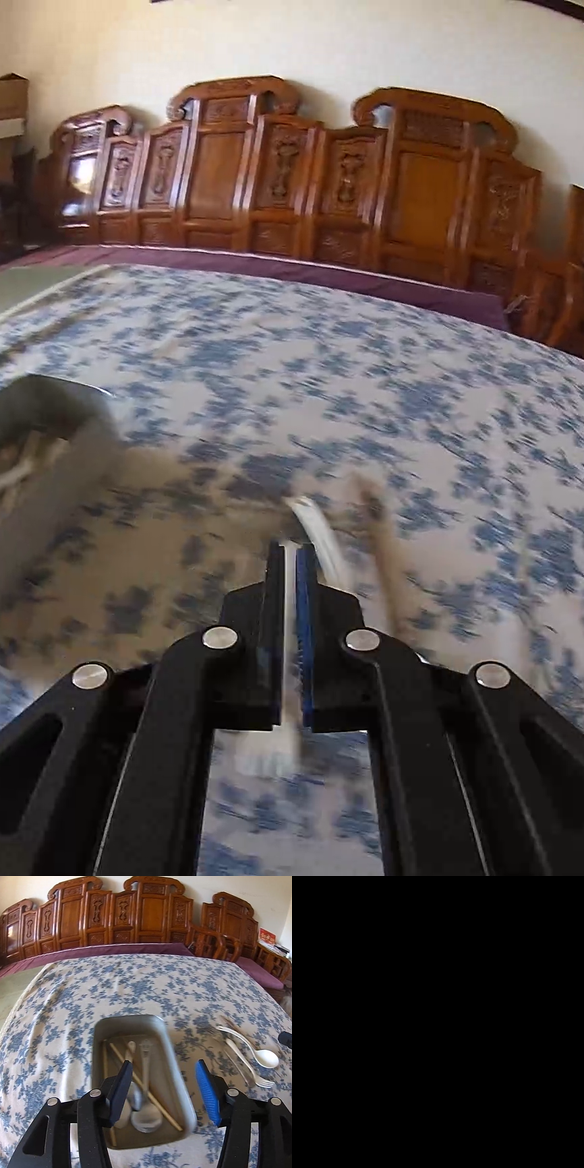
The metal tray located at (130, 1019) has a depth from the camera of 27.7 cm.
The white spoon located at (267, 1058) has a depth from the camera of 25.1 cm.
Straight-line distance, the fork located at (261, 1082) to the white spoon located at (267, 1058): 6.3 cm.
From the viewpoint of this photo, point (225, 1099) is 6.5 cm away.
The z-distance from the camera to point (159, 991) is 42.9 cm.
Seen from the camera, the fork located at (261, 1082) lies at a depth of 22.3 cm.
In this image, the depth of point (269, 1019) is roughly 37.4 cm.
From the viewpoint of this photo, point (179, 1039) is 30.6 cm away.
